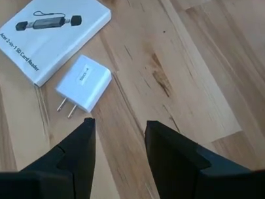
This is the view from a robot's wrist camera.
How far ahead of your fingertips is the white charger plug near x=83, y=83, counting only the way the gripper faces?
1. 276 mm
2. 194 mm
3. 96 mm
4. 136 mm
3.
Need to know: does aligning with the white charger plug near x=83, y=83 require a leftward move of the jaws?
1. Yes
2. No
1.
